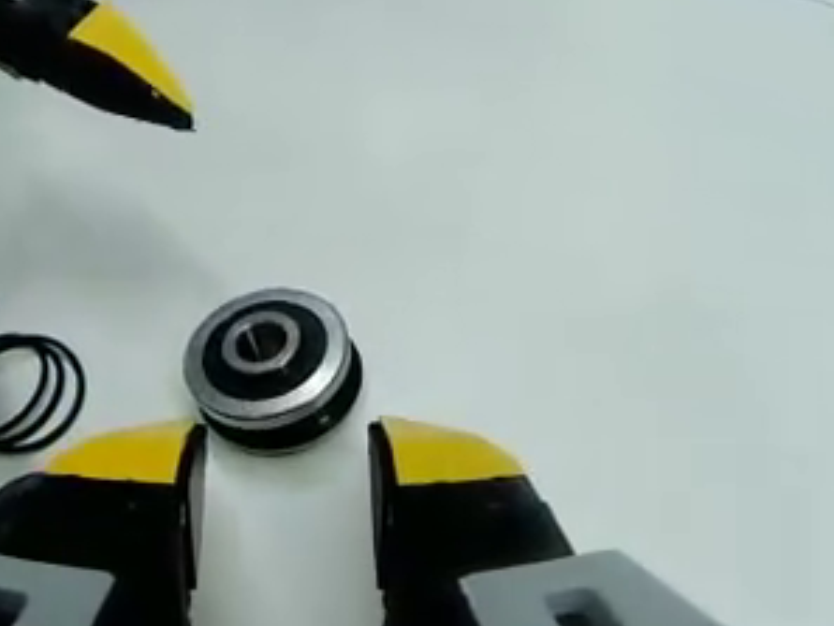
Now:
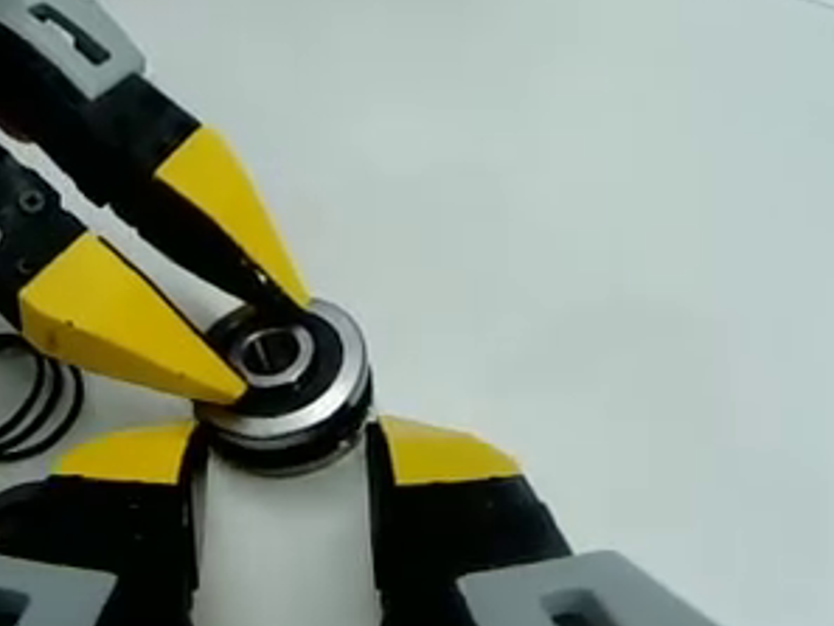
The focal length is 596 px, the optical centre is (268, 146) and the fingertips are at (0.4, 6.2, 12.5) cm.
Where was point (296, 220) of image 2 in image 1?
[291, 213]
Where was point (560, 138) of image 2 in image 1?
[543, 137]
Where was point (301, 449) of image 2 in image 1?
[288, 429]
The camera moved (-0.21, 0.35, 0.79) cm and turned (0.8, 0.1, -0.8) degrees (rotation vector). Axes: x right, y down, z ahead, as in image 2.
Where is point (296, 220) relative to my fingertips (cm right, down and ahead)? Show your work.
In image 1: (291, 213)
Lens distortion: small
Without the rotation = (291, 213) rotated by (-0.8, -0.1, 0.8) degrees = (289, 222)
Disparity in x = 289 - 296 = -7 px, too small to triangulate
Estimated depth ≈ 20.2 cm
Right of the camera = (x - centre x) × depth / focal length = (296 - 268) × 20.2 / 596 = 0.9 cm
Down from the camera = (y - centre y) × depth / focal length = (220 - 146) × 20.2 / 596 = 2.5 cm
From the fingertips = (right, down, depth) - fingertips = (0.9, 2.5, 20.2) - (0.4, 6.2, 12.5) = (0.5, -3.7, 7.7) cm
Between the fingers? no
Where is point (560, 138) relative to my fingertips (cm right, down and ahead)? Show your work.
In image 1: (543, 137)
Lens distortion: too large to triangulate
Estimated depth ≈ 20.7 cm
Right of the camera ≈ 11.1 cm
Down from the camera ≈ -0.3 cm
From the fingertips = (right, down, depth) - fingertips = (11.1, -0.3, 20.7) - (0.4, 6.2, 12.5) = (10.7, -6.5, 8.2) cm
Between the fingers? no
